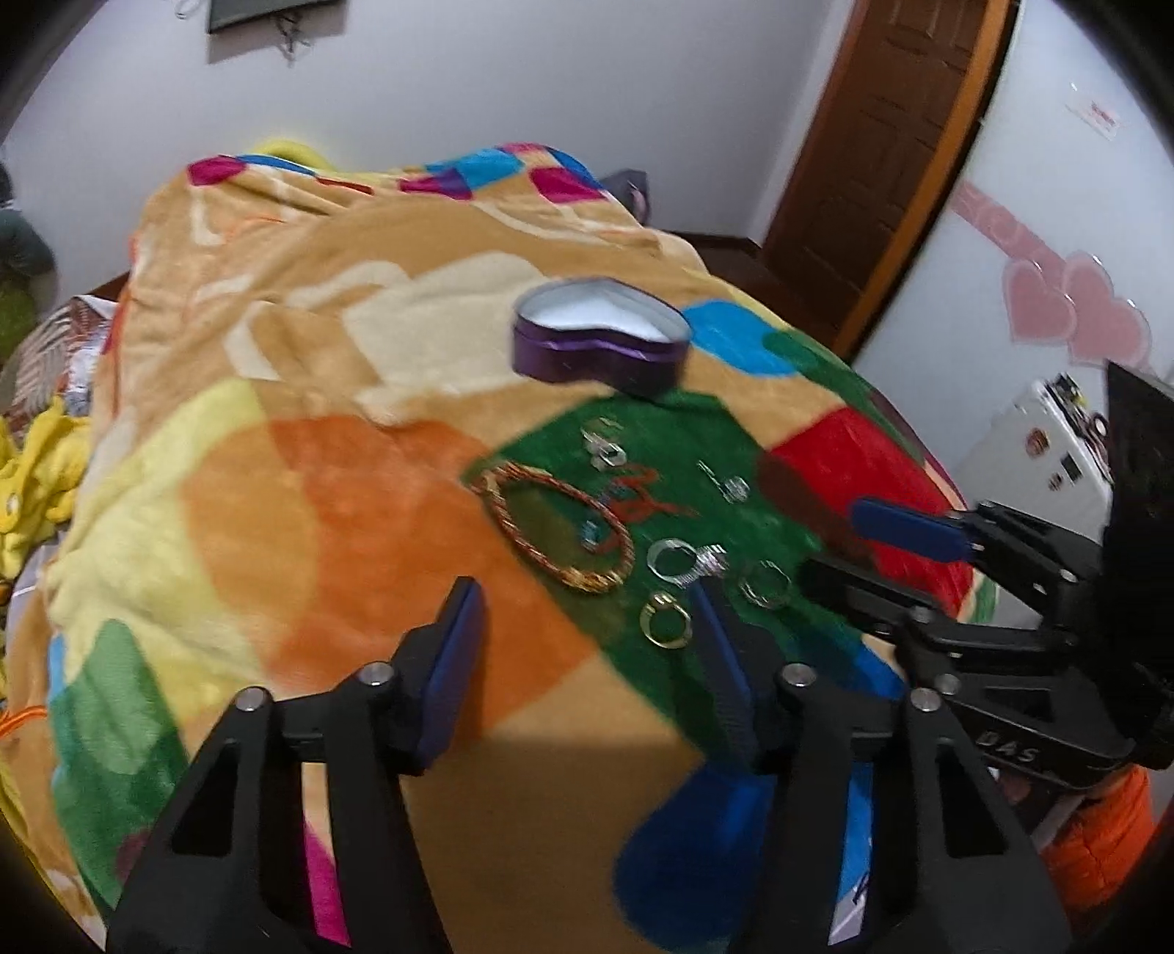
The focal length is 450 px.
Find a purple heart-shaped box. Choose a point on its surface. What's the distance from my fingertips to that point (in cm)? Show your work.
Where the fingertips would meet: at (587, 591), depth ≈ 13.1 cm
Purple heart-shaped box: at (600, 343), depth ≈ 22.8 cm
Forward = object depth - fingertip depth = 22.8 - 13.1 = 9.7 cm
Right of the fingertips ≈ 0.7 cm
Down from the fingertips ≈ -10.2 cm
Straight-line distance = √(forward² + right² + down²) = √(9.7² + 0.7² + (-10.2)²) = 14.1 cm
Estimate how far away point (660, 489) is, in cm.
20.3
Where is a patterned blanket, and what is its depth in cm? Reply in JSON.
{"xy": [353, 514], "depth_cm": 13.2}
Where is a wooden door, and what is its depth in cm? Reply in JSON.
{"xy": [888, 147], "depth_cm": 112.8}
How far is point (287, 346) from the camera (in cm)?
22.0
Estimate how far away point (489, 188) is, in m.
0.618
